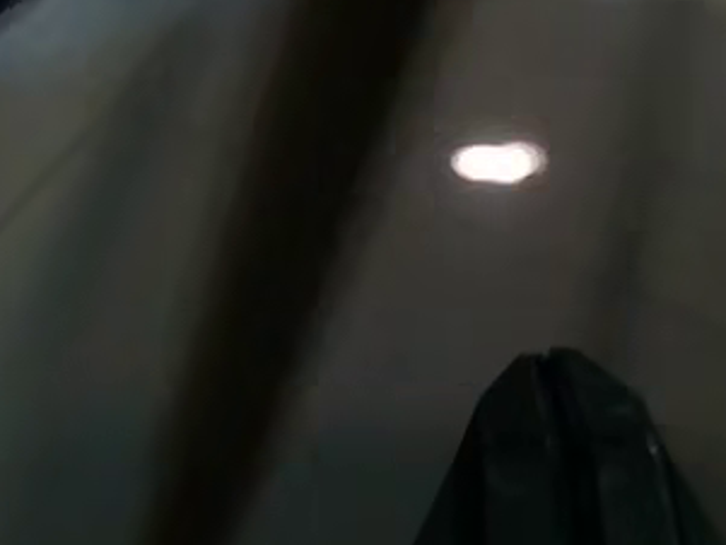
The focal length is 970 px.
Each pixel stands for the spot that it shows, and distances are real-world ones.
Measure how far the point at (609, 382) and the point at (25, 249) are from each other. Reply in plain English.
Just about 0.923 m.
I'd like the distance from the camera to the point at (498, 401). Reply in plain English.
The point at (498, 401) sits about 0.094 m away.
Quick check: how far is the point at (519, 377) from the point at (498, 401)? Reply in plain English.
About 0.004 m apart.
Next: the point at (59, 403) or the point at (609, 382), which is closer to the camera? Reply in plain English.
The point at (609, 382), it seems.
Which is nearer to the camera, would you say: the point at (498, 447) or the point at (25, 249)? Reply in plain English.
the point at (498, 447)
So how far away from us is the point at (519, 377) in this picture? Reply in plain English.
I'd estimate 0.097 m.
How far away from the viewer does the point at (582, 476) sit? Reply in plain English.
Estimated at 0.081 m.
